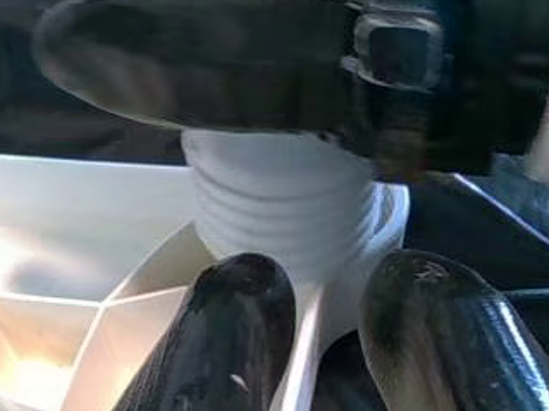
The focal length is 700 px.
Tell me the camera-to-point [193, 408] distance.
6.4 cm
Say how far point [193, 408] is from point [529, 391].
3.1 cm
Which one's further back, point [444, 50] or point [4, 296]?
point [4, 296]
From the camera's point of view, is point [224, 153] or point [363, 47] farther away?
point [224, 153]
